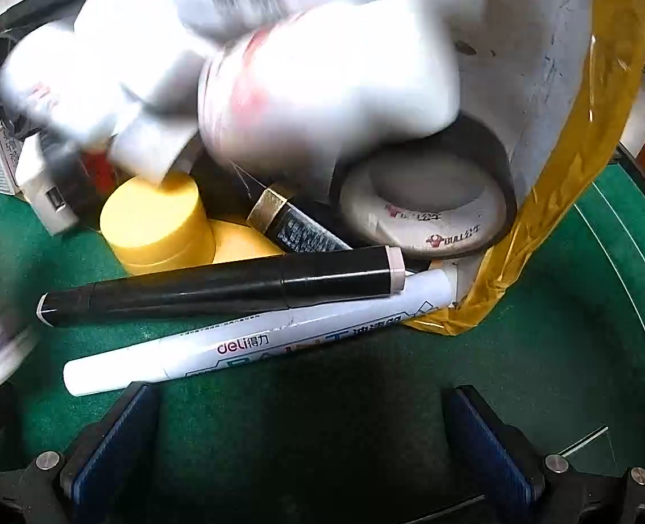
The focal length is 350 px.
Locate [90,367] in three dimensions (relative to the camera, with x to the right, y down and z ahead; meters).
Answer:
(-0.079, 0.034, 0.096)

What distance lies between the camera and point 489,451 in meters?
0.07

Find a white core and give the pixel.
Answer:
(425, 207)

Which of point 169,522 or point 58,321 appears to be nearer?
point 169,522

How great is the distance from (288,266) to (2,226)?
18.8cm

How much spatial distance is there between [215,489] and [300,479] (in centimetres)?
2.6

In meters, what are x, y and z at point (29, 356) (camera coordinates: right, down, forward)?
(-0.120, 0.036, 0.103)

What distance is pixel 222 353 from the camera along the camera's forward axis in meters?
0.10

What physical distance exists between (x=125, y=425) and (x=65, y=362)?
0.05m

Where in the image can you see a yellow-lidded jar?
[158,224]

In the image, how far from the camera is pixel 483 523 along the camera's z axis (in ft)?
0.27

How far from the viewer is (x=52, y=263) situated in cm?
12.9

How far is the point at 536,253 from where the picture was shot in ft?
0.49

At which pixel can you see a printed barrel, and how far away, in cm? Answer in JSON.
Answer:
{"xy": [260, 343], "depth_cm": 10.2}

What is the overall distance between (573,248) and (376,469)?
15.1cm

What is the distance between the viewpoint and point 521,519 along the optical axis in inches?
2.04

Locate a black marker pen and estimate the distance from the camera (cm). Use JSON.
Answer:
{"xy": [220, 292], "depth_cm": 9.4}

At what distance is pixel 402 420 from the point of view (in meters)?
0.10

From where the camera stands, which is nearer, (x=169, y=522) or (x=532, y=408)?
(x=169, y=522)

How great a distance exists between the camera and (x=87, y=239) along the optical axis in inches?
5.42
